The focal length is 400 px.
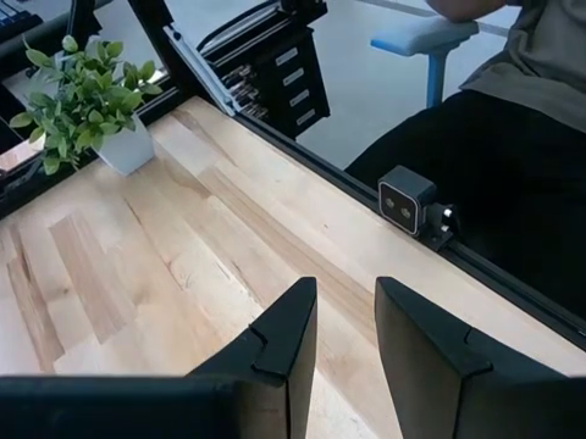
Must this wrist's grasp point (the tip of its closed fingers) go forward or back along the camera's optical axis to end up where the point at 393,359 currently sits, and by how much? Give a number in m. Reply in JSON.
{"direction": "back", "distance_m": 0.021}

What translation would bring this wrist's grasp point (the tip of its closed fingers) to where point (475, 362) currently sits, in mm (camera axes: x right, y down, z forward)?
(13, 2, -49)

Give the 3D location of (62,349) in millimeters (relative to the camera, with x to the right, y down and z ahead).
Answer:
(-218, 123, 381)

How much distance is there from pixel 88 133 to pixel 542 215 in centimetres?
56.7

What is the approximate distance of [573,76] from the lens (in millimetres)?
553

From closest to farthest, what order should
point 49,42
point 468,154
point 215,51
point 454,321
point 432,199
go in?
1. point 454,321
2. point 432,199
3. point 468,154
4. point 215,51
5. point 49,42

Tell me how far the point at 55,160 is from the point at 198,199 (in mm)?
182

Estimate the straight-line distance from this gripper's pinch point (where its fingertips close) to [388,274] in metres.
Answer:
0.238

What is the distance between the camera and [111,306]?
0.397 metres

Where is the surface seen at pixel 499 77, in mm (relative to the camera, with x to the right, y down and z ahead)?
(338, -232, 628)

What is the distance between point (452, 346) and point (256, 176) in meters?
0.411

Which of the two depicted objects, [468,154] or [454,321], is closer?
[454,321]

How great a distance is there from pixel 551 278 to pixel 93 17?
64.5 centimetres

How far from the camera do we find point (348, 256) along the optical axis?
1.175 ft

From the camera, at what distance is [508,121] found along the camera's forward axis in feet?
1.950

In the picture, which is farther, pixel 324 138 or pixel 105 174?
pixel 324 138

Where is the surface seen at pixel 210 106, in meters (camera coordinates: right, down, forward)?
(-0.121, -0.166, 0.590)

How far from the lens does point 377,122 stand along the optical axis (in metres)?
1.662

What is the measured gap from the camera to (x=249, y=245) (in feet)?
1.310

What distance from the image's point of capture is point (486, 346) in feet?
0.214

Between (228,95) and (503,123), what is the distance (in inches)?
16.44

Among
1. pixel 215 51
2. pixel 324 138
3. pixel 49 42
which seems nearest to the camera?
pixel 215 51

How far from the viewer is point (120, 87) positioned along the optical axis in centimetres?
44.8

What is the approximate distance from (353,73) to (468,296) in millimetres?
1825

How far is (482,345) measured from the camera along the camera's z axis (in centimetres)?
6.6

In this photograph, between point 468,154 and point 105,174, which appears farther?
point 468,154

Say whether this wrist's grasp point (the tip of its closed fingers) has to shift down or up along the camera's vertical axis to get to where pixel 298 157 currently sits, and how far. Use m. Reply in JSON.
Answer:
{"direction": "up", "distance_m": 0.092}
